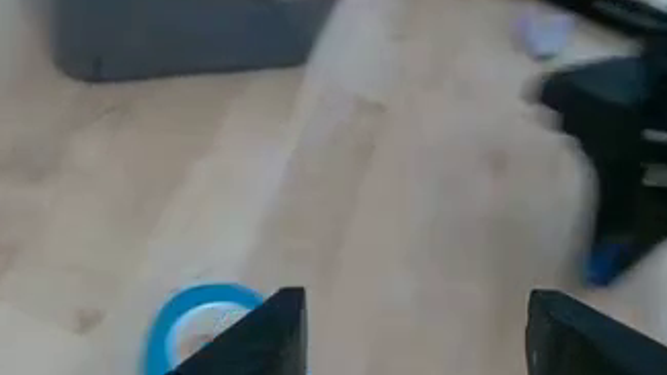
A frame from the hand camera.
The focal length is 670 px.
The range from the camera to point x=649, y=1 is 73.7 centimeters.
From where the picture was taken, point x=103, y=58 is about 39.1 centimeters away.
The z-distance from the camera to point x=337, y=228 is 38.1 centimeters.
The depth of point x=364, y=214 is 39.5 centimeters.
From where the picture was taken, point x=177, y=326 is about 28.1 centimeters away.
